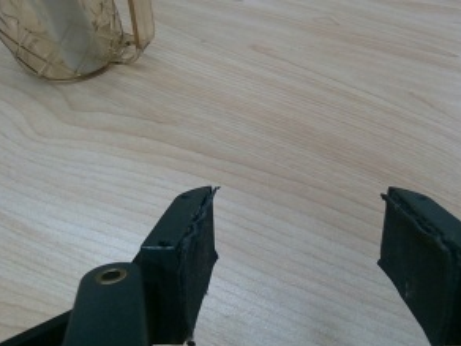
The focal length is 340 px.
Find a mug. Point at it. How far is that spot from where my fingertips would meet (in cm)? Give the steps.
Where the fingertips would meet: at (296, 209), depth: about 11.2 cm
Mug: at (63, 37), depth: about 20.0 cm
Ahead = object depth - fingertip depth = 20.0 - 11.2 = 8.8 cm
Right of the fingertips: about -12.9 cm
Down from the fingertips: about -9.6 cm
Straight-line distance = sqrt(ahead^2 + right^2 + down^2) = sqrt(8.8^2 + (-12.9)^2 + (-9.6)^2) = 18.3 cm
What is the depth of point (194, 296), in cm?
8.1
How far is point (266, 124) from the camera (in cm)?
20.8
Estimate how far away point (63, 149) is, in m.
0.193
